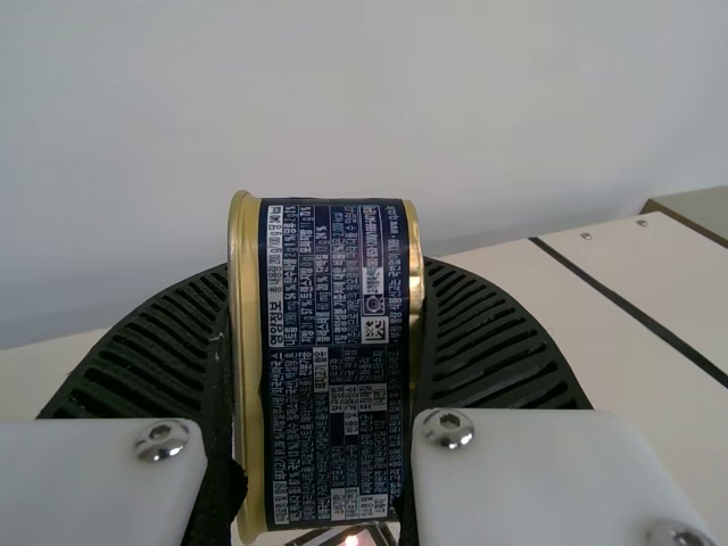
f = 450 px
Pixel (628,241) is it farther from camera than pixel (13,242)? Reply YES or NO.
YES

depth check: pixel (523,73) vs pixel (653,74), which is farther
pixel (653,74)

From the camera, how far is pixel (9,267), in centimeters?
30.9 centimetres

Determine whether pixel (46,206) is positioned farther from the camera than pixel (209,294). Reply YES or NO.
YES

